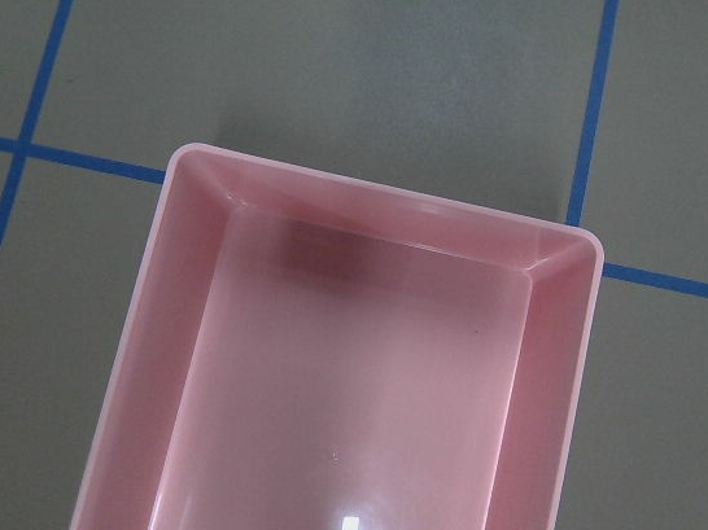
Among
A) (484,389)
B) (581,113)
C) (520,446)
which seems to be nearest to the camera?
(520,446)

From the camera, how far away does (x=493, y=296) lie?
42.1 cm

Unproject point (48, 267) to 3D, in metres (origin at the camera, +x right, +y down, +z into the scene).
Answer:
(-0.218, 0.002, 0.436)

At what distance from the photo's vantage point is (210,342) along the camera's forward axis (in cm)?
42.2

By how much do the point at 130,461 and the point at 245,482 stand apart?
83mm

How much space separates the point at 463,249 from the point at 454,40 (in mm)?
162

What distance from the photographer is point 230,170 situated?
360 mm

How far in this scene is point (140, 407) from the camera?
1.174 feet

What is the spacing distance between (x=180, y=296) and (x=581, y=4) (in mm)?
362

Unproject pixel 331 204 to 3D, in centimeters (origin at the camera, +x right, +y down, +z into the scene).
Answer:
(-1.4, -3.9, 38.1)

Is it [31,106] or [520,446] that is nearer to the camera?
[520,446]

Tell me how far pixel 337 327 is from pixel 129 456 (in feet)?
0.51

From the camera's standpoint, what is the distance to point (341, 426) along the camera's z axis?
1.351ft

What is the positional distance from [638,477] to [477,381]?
12.7 centimetres

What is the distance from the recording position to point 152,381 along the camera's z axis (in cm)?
36.6

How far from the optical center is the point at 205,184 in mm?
377

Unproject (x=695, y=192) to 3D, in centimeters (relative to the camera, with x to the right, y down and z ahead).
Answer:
(24.9, -5.3, 42.9)

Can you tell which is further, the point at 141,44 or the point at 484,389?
the point at 141,44

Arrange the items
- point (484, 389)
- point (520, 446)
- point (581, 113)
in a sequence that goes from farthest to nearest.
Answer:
1. point (581, 113)
2. point (484, 389)
3. point (520, 446)

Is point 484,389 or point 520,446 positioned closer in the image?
point 520,446

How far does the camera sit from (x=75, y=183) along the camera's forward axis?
0.44 metres

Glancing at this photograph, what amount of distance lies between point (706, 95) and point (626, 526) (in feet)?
1.04

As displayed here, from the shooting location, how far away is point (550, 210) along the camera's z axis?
0.43 meters
